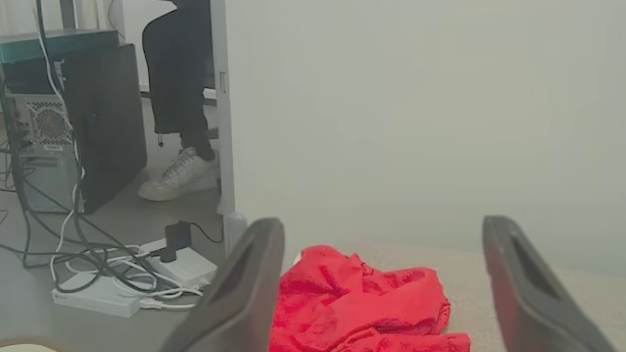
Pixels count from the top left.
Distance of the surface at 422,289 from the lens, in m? 0.382 metres.
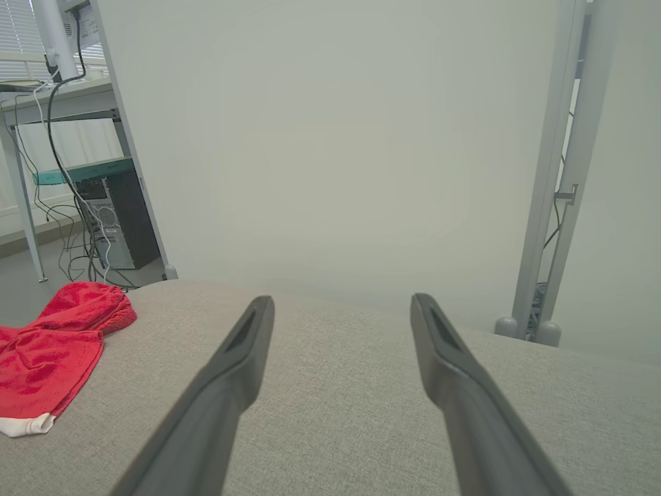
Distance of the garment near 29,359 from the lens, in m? 0.381 metres.
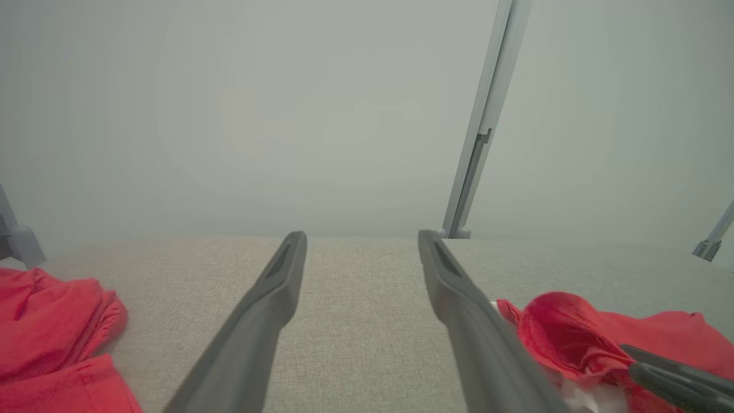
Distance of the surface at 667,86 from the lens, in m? 0.653 metres.
